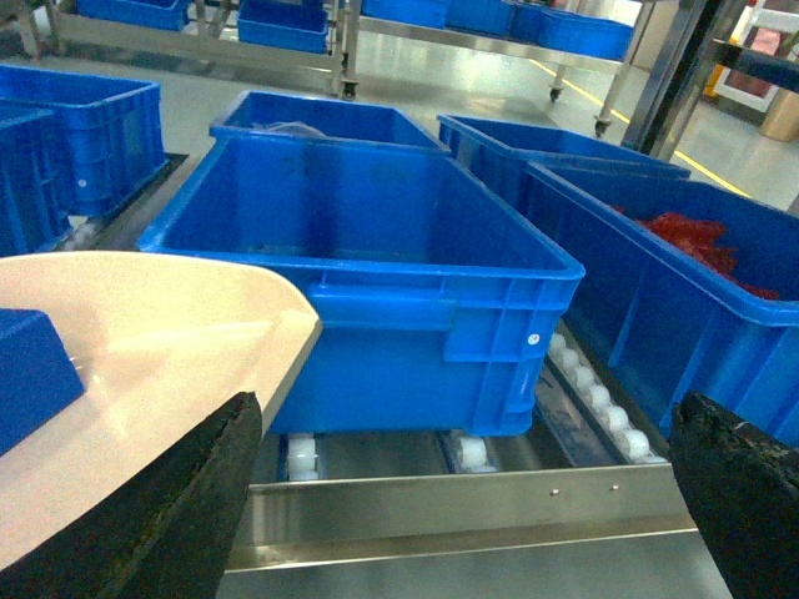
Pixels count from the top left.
<question>How far would the fingers have to move in a straight line to touch the large blue crate near (x=440, y=293)?</question>
<answer>0.253 m</answer>
